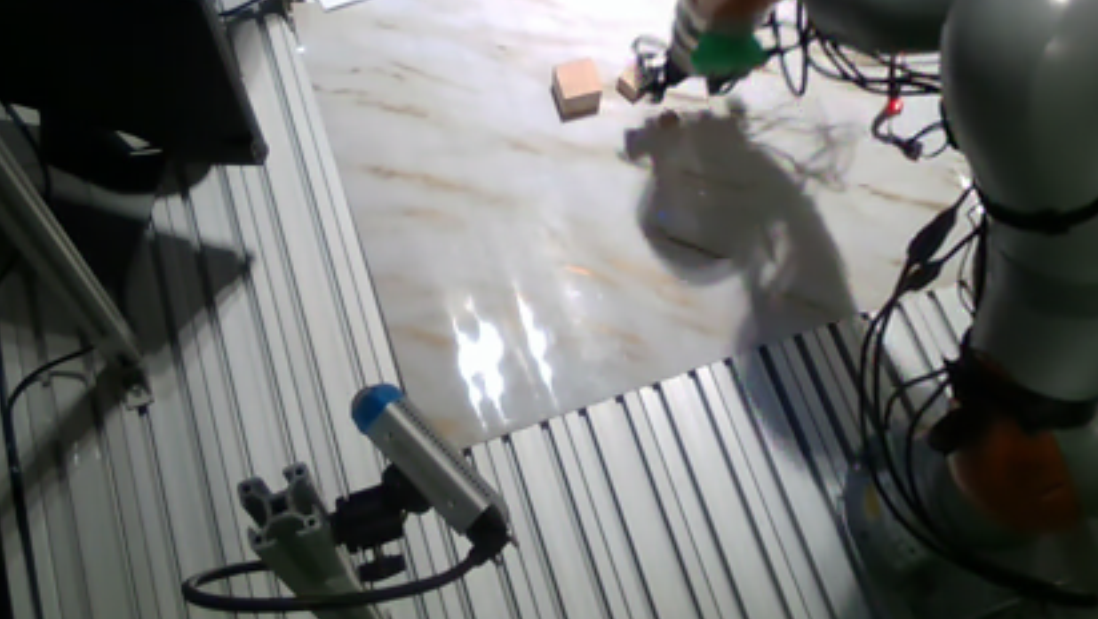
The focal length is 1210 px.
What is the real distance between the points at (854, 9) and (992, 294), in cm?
24.8
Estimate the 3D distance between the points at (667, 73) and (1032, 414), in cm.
63.0
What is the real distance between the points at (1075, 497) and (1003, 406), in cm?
9.5
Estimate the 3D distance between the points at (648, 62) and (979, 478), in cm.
60.9
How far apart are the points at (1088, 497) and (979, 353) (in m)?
0.140
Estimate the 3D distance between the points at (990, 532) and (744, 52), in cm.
61.9
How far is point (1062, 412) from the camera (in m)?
0.919
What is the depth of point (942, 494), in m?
1.007
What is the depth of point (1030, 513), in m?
0.956
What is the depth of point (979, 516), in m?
0.975
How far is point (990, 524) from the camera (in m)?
0.972
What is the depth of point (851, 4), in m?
0.949
